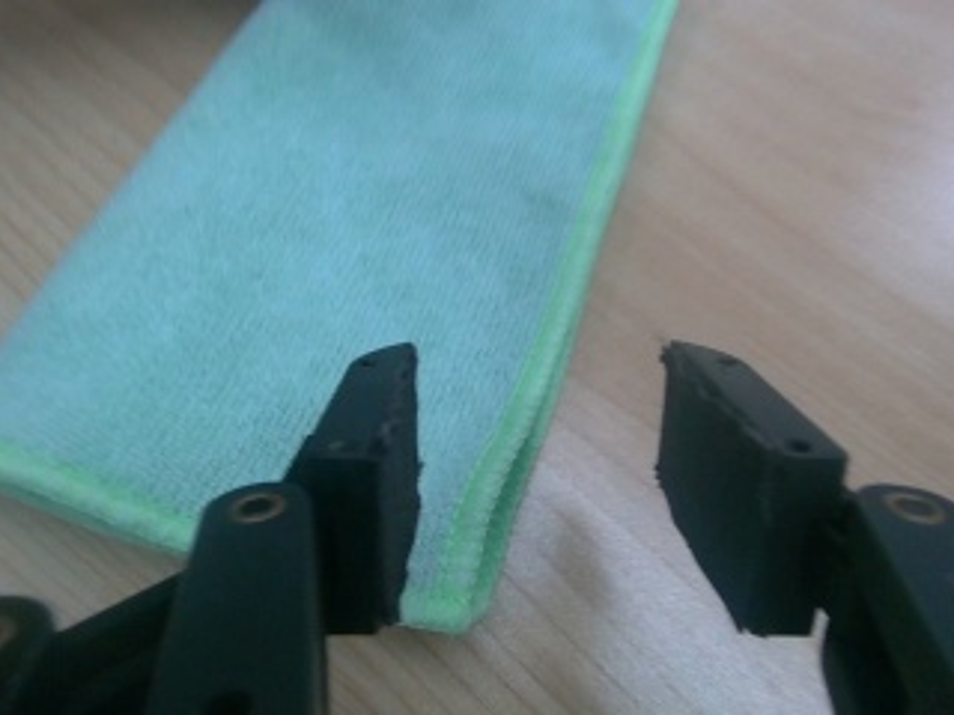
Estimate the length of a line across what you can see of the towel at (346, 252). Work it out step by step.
Real size ≈ 13.3 cm
Edges: (122, 184), (575, 322)
Size in the image = √((575 - 122)² + (322 - 184)²) = 474 px
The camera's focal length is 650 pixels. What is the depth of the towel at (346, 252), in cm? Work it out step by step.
Distance = focal length · real size / size in the image = 650 · 13.3 / 474 = 18.2 cm
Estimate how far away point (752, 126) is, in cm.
20.0
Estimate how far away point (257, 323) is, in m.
0.164
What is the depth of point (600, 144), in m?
0.195
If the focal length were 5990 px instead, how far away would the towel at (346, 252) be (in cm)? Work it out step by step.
Distance = focal length · real size / size in the image = 5990 · 13.3 / 474 = 168.1 cm
